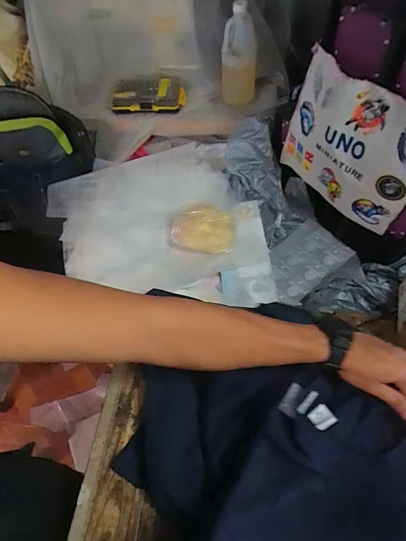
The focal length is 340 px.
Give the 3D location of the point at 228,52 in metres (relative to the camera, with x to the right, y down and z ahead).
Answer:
(0.067, -0.572, 0.880)

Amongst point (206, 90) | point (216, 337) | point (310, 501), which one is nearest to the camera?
point (216, 337)

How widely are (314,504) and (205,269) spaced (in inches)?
19.45

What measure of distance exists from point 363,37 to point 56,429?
1.422 metres

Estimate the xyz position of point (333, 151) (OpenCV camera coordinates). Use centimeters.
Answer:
(24.5, -22.5, 63.2)

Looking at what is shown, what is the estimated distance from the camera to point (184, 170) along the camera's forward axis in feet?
3.026

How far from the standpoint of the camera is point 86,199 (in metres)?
0.958

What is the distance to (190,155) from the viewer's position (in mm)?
918

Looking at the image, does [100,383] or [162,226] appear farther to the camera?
[100,383]

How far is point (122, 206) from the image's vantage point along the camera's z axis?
36.50 inches

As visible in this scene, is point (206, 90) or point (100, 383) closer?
point (206, 90)

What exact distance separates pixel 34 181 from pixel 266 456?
0.943m

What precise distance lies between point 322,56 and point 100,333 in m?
0.587

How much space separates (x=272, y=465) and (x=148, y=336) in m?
0.276

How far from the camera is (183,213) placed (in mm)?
848

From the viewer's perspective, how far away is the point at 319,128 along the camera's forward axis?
644 mm

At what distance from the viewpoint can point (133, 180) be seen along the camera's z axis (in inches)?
36.84

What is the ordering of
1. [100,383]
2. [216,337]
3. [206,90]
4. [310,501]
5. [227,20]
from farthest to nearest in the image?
[100,383], [206,90], [227,20], [310,501], [216,337]

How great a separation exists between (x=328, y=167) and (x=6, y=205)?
0.924 meters

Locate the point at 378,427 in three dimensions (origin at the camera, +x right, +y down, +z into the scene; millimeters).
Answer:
(225, 202, 430)

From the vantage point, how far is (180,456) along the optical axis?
0.523m

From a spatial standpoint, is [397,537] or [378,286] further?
[378,286]

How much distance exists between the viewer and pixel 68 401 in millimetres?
1281
